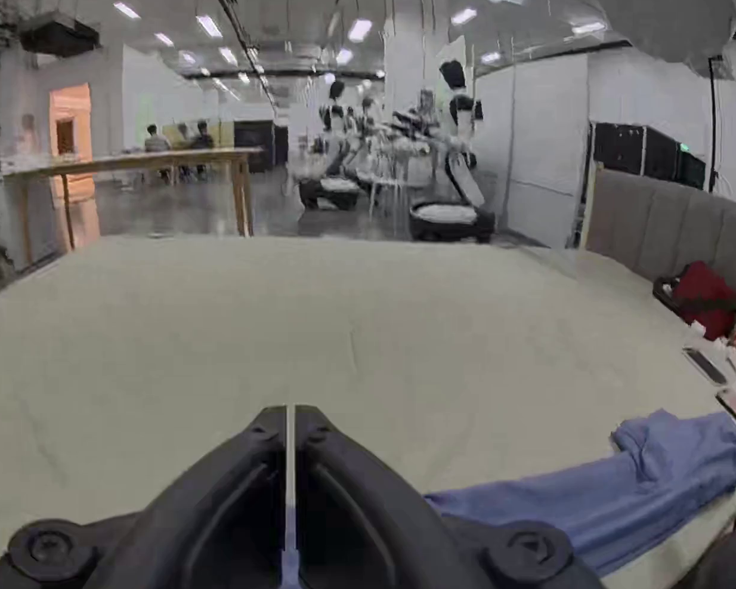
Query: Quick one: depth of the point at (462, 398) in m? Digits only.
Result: 0.45
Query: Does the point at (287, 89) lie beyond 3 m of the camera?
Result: Yes.
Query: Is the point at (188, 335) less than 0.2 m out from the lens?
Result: No.
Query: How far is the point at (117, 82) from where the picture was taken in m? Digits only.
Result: 4.35
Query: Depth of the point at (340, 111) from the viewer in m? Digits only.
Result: 3.42
